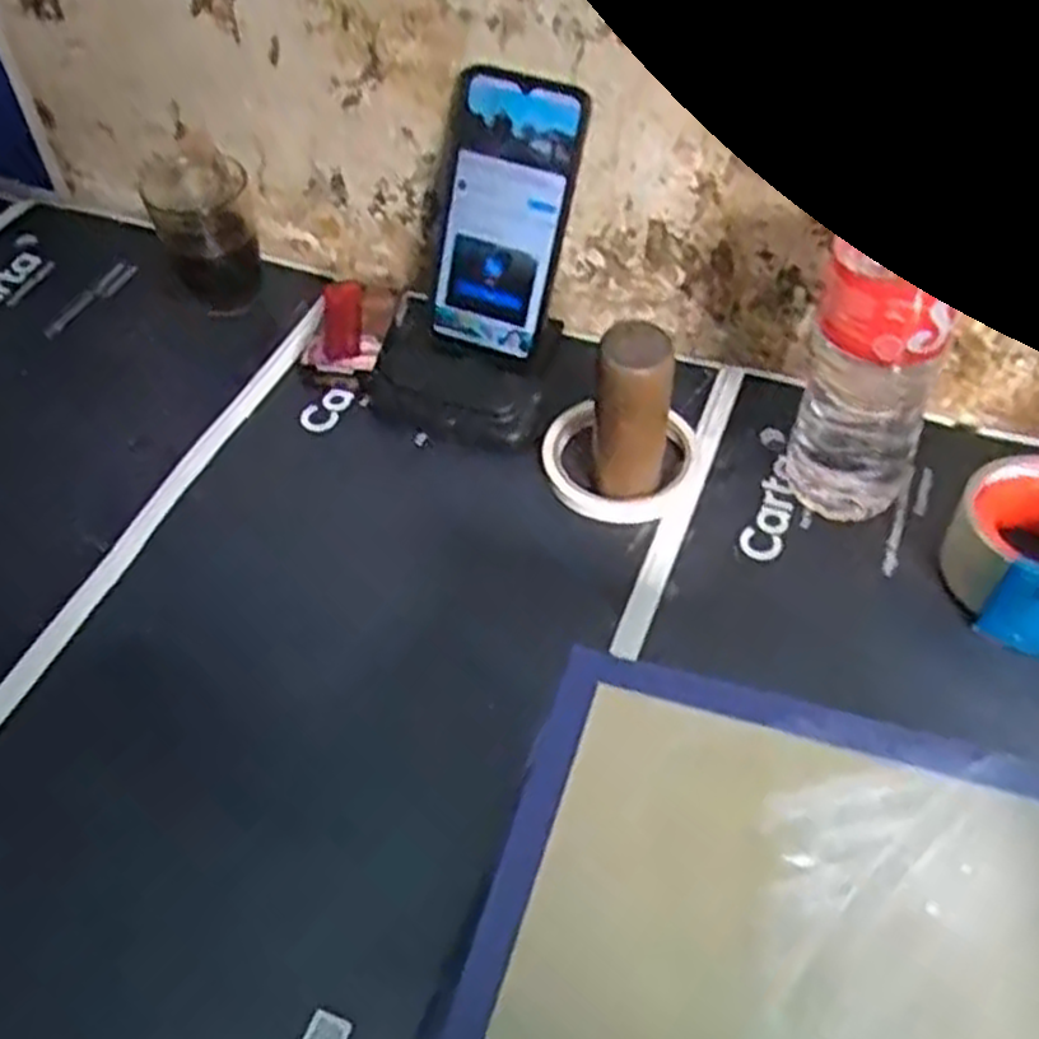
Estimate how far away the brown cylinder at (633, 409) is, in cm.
54.1
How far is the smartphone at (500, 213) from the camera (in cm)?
61.2
